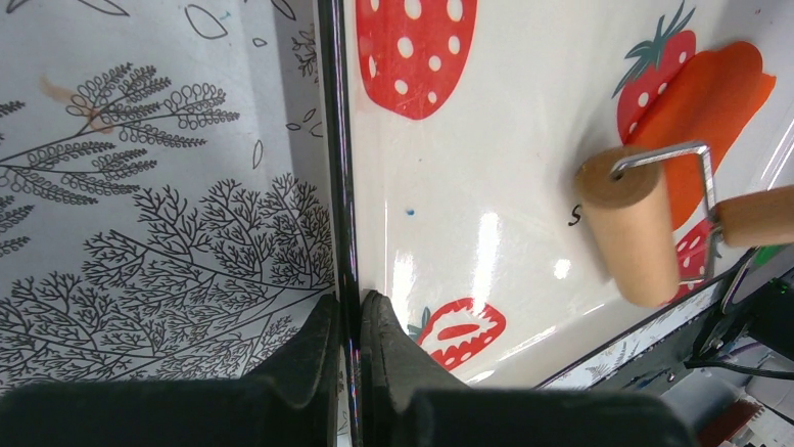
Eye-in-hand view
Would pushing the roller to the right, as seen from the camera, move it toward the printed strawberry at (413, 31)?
no
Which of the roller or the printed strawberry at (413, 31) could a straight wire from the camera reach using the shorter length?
the printed strawberry
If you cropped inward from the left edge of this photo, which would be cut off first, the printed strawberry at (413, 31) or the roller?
the printed strawberry
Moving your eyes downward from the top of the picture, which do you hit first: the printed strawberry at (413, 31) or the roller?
the printed strawberry
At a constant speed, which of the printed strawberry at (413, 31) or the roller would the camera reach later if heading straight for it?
the roller
